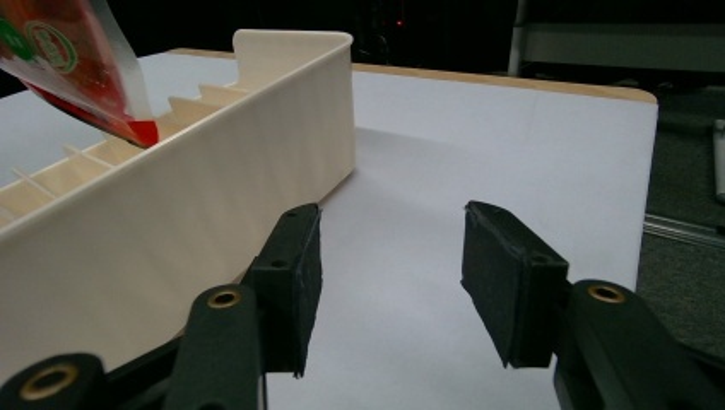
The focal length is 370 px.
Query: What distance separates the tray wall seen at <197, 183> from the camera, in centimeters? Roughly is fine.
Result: It's about 16 cm away.
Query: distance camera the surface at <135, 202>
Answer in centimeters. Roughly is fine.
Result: 14 cm, roughly.
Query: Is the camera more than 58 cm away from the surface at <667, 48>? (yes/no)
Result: yes
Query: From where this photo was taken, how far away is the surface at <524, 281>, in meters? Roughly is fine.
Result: Around 0.07 m.
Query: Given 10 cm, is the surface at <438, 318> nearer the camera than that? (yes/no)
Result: no
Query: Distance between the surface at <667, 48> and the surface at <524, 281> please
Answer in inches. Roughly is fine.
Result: approx 63 in
